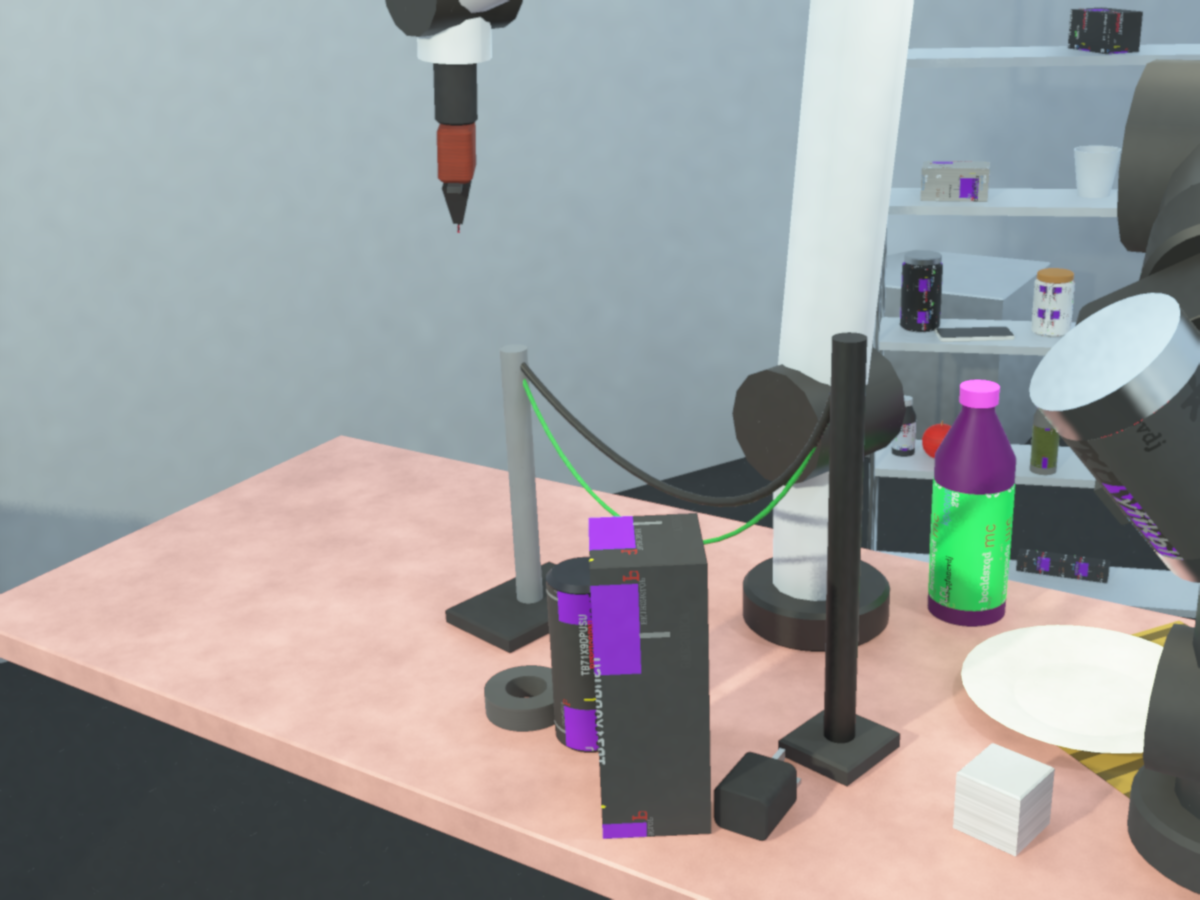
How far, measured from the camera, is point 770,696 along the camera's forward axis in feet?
3.465

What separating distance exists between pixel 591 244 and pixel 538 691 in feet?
7.704

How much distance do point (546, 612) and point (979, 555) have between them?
1.169ft

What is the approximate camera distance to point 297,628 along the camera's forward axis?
1.188 meters

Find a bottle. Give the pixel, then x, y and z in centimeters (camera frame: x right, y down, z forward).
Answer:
[972, 513], at (29.6, 5.0, 110.6)

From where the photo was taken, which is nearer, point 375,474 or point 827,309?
point 827,309

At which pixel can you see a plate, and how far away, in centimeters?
(1066, 685), 104.4 centimeters

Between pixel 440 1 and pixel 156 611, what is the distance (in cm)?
60.4

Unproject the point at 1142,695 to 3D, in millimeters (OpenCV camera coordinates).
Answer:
(400, 181, 1027)

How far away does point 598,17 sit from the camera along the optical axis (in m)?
3.146

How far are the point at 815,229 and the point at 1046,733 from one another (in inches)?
15.40

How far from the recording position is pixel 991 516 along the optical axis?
3.631ft

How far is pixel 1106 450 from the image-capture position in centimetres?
48.3

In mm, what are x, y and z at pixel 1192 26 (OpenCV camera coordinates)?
(1778, -1271, 4177)

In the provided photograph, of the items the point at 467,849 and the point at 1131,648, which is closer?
the point at 1131,648

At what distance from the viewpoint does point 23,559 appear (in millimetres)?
2837

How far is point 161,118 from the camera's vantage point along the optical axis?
8.929ft

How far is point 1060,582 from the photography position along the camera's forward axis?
2979mm

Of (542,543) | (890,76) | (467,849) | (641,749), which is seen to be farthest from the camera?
(467,849)
